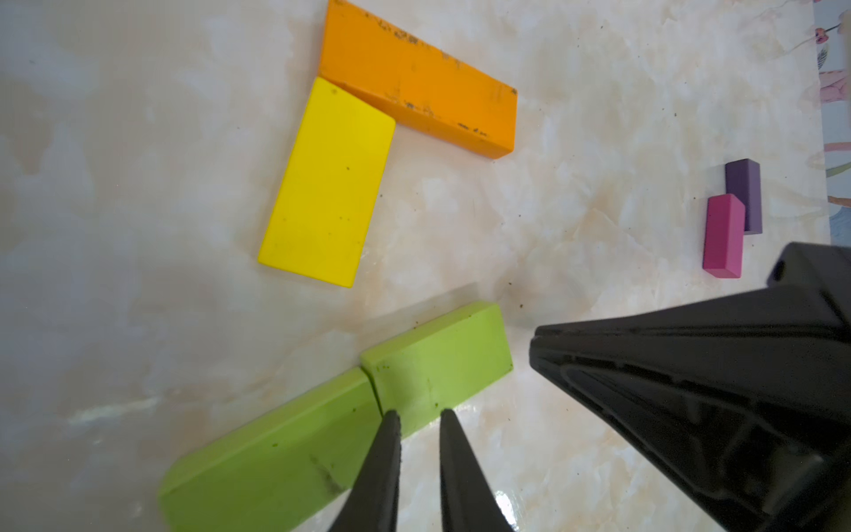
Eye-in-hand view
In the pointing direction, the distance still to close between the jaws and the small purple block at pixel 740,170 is 205 mm.
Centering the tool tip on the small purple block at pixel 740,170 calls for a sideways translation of 282 mm to the right.
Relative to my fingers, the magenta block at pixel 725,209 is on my right.
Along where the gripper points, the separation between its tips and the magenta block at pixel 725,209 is 170 mm.
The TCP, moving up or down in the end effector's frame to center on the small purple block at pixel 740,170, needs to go 35 mm up.
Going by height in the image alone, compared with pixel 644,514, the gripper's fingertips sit higher.
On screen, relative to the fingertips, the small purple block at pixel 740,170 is higher.
